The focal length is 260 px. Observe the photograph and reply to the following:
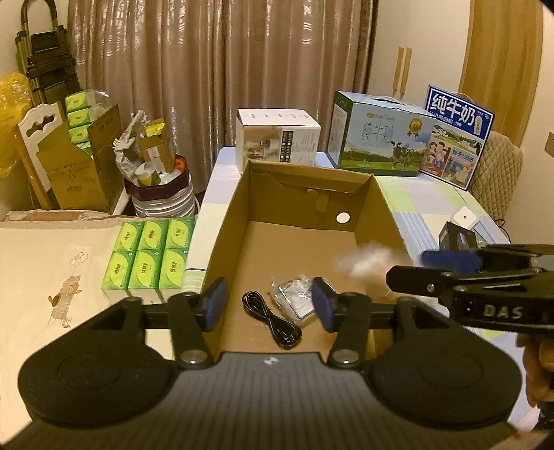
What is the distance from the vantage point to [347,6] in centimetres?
102.7

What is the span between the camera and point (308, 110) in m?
1.464

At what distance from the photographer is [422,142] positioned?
61.9 cm

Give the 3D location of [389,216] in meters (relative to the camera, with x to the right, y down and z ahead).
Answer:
(0.160, -0.004, 0.324)

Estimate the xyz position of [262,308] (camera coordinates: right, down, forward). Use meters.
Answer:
(-0.011, 0.119, 0.331)

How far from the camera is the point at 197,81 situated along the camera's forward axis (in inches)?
52.42

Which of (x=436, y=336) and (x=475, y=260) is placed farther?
(x=475, y=260)

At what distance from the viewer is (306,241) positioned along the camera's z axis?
1.497 feet

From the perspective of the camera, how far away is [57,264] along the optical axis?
67.2 cm

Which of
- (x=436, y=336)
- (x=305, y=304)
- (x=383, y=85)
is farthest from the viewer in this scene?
(x=383, y=85)

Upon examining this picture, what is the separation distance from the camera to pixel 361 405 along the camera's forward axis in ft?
0.138

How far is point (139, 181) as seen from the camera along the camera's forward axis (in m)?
0.960

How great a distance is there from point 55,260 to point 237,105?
4.080 ft

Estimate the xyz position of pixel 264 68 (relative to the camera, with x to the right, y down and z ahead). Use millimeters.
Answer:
(-37, -855, 1289)

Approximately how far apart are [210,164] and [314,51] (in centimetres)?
97.0

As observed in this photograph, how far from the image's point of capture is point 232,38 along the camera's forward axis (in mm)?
1137

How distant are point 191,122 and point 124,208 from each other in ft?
2.418

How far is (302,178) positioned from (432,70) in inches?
31.92

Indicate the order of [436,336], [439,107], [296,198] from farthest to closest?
1. [439,107]
2. [296,198]
3. [436,336]

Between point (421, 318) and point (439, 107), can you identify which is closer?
point (421, 318)

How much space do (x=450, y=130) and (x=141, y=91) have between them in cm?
157.3

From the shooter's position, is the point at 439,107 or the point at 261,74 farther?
the point at 261,74

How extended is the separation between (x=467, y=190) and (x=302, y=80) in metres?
1.100
